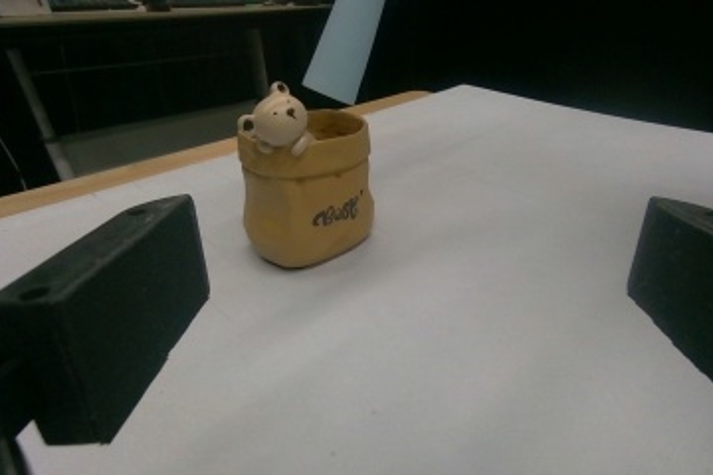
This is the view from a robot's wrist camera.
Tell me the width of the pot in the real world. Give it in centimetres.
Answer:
It's about 7.1 cm across.
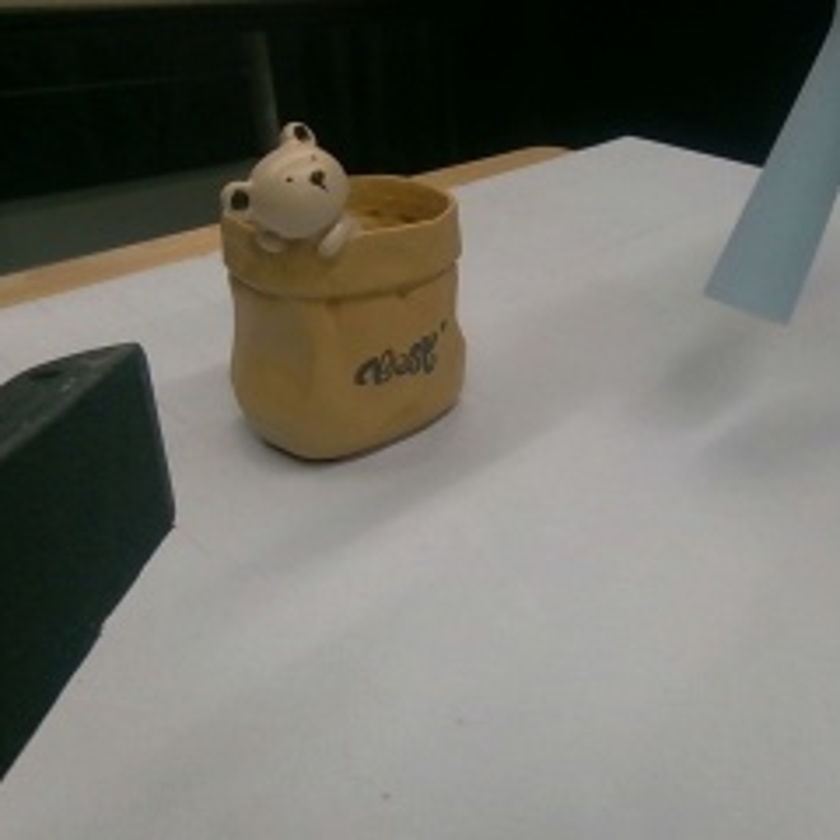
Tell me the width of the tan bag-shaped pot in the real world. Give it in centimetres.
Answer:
It's about 7.2 cm across.
